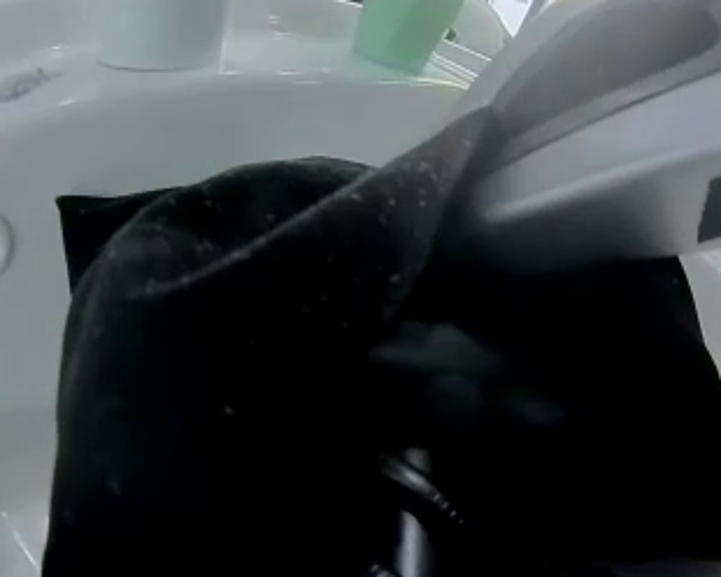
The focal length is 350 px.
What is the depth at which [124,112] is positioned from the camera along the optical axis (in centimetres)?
10.6

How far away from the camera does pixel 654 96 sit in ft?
0.16

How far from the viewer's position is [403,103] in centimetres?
20.4

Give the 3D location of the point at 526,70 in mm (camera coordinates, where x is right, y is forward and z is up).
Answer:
(39, 76, 55)

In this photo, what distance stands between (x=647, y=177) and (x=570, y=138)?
18 mm

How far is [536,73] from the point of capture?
0.244 feet

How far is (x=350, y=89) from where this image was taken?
17.2 cm

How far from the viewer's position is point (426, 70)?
225mm

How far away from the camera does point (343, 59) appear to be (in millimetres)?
191

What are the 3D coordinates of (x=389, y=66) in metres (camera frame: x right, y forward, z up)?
(0.016, 0.210, 0.141)

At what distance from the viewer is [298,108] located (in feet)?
0.52

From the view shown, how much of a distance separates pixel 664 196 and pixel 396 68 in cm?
20.6

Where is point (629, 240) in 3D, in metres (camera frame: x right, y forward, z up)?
(0.053, 0.060, 0.011)

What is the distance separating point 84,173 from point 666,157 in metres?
0.16

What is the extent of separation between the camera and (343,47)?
0.21 meters

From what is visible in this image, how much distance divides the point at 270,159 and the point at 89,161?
0.252 feet

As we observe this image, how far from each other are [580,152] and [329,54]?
0.18 meters
